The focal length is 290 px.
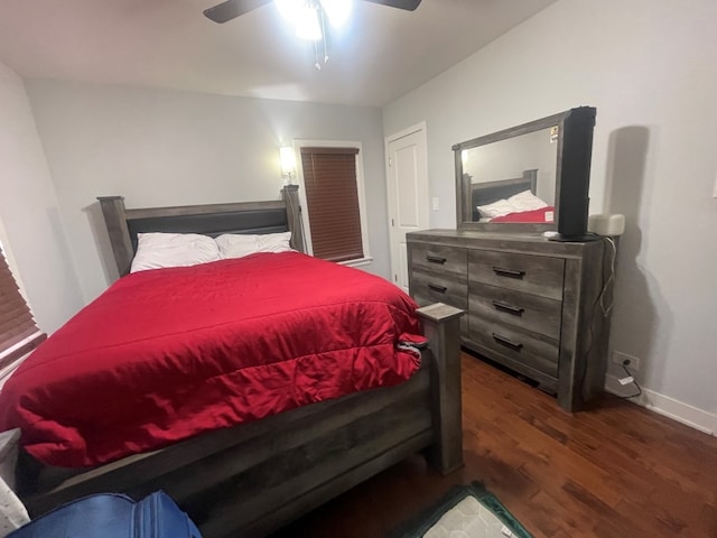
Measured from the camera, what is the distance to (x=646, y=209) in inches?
60.5

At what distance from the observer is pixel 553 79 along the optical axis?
1869 mm

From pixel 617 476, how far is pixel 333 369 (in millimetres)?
1309

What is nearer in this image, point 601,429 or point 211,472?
point 211,472

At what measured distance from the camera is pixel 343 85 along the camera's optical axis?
279 centimetres

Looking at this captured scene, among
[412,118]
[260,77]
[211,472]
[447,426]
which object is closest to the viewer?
[211,472]

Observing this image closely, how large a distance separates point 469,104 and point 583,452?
8.16ft

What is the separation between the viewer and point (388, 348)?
1105 mm

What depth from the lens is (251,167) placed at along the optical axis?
2986 mm

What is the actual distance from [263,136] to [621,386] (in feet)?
11.4

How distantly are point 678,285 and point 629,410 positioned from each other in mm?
719

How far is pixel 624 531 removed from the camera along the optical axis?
1.04 metres

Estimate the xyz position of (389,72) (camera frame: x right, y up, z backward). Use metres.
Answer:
(0.27, 1.73, -2.57)

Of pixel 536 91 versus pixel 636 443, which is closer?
pixel 636 443

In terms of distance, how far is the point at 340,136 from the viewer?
3344 mm

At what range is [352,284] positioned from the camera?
128cm

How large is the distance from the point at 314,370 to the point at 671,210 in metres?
1.88

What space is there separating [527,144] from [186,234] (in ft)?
9.01

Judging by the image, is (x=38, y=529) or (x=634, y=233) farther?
(x=634, y=233)

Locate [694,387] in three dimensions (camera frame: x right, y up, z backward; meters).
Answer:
(1.68, -0.59, -1.46)

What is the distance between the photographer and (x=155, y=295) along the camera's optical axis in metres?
1.42

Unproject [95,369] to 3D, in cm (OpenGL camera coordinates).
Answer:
(-70, -27, -78)

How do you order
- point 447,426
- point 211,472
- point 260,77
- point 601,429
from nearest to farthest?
point 211,472 < point 447,426 < point 601,429 < point 260,77
